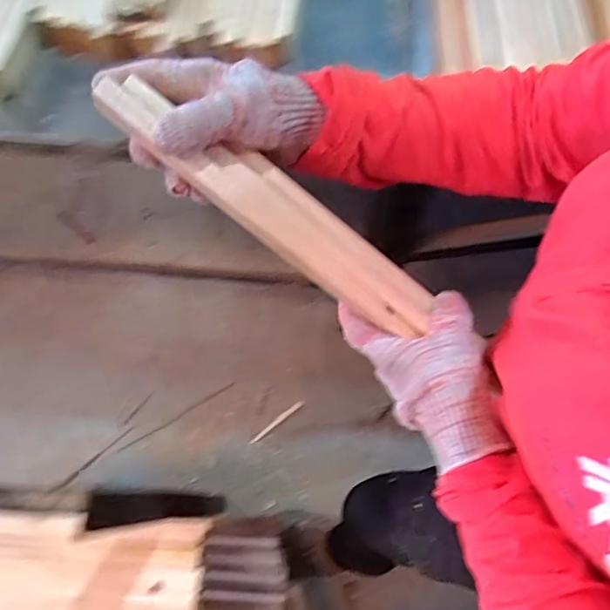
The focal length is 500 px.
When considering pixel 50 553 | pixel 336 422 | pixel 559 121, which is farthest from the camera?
pixel 336 422

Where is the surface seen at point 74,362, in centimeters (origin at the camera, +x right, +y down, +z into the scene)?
(-56.8, 14.1, 123.9)

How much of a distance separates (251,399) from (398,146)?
3.202 feet

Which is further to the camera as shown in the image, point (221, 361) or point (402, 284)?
point (221, 361)

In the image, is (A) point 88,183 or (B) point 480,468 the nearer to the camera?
(B) point 480,468

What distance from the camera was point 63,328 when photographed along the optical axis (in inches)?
49.31

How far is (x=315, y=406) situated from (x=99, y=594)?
677 millimetres

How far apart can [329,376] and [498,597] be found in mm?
976

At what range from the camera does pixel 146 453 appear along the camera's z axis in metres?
1.203

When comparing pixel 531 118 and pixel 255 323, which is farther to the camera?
pixel 255 323

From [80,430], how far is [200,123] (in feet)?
3.556

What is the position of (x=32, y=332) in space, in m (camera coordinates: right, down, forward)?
(-0.723, 0.073, 1.335)

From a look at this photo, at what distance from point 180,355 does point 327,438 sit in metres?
0.429

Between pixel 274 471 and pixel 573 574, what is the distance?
0.952m

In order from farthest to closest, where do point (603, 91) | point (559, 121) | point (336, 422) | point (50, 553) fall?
point (336, 422) > point (50, 553) > point (559, 121) > point (603, 91)

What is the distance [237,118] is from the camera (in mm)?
317

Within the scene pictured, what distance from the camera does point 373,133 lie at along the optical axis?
358 millimetres

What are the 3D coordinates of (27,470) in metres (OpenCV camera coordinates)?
(-0.628, 0.374, 1.138)

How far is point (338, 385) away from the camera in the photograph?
127.1cm

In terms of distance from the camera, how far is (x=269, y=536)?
939mm

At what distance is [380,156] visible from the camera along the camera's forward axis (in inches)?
14.67

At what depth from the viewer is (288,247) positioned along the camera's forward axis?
1.189ft

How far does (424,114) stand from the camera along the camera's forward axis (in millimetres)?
362
